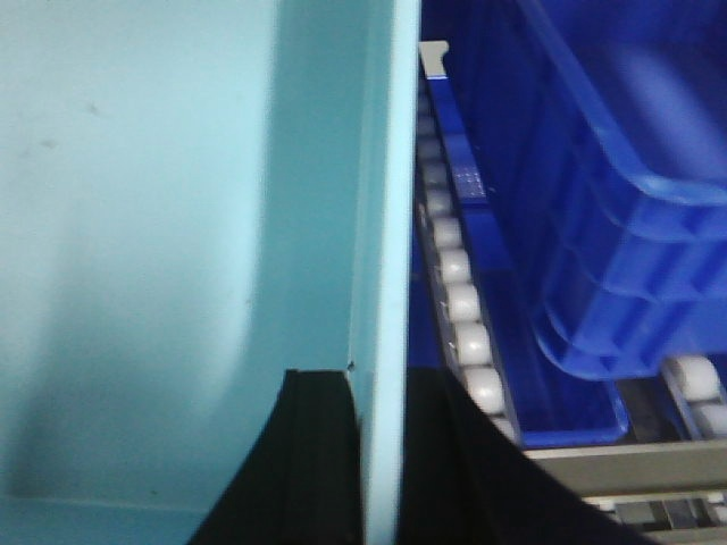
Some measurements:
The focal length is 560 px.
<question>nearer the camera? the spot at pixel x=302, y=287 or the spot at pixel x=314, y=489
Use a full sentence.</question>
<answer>Between the spot at pixel x=302, y=287 and the spot at pixel x=314, y=489, the lens is nearest to the spot at pixel x=314, y=489.</answer>
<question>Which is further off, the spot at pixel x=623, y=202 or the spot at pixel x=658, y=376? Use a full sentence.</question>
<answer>Between the spot at pixel x=623, y=202 and the spot at pixel x=658, y=376, the greater distance from the camera belongs to the spot at pixel x=658, y=376.</answer>
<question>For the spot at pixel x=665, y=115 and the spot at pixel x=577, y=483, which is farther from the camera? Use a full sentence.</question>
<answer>For the spot at pixel x=665, y=115 versus the spot at pixel x=577, y=483, the deeper object is the spot at pixel x=665, y=115.</answer>
